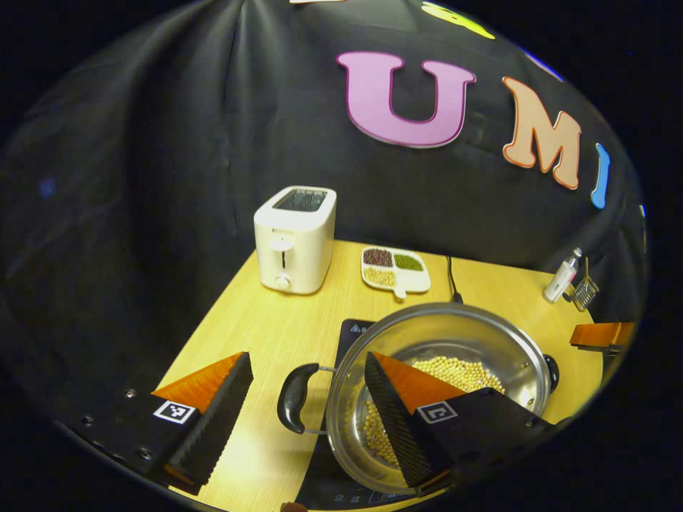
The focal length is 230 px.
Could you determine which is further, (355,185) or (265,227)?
(355,185)

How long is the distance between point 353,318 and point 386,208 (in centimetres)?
32.8

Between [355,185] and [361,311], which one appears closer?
[361,311]

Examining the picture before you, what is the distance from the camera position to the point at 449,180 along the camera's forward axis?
47.6 centimetres

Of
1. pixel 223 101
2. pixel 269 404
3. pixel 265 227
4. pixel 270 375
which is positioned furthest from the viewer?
pixel 223 101

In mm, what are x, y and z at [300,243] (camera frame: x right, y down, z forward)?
(-69, -24, 381)

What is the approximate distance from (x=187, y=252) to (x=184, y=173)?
250mm

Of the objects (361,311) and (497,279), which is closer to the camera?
(361,311)

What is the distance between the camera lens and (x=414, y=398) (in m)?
0.080

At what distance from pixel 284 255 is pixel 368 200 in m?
0.278

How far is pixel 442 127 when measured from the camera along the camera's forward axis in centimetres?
40.2

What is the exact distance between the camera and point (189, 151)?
422mm

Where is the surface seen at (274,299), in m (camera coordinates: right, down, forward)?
(-0.129, 0.098, 0.423)

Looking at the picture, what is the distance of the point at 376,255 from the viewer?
572 mm

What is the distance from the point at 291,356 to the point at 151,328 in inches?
16.13

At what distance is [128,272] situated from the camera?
321 mm

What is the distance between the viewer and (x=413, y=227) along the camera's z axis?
22.46 inches

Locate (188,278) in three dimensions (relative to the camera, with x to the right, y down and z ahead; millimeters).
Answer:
(-445, 75, 556)

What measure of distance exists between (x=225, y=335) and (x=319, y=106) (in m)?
0.589

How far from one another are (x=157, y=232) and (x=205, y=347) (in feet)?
1.089

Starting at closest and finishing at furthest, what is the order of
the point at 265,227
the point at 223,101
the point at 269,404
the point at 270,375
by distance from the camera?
the point at 269,404 → the point at 270,375 → the point at 265,227 → the point at 223,101

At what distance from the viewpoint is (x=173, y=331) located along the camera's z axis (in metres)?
0.487

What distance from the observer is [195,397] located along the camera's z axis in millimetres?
64
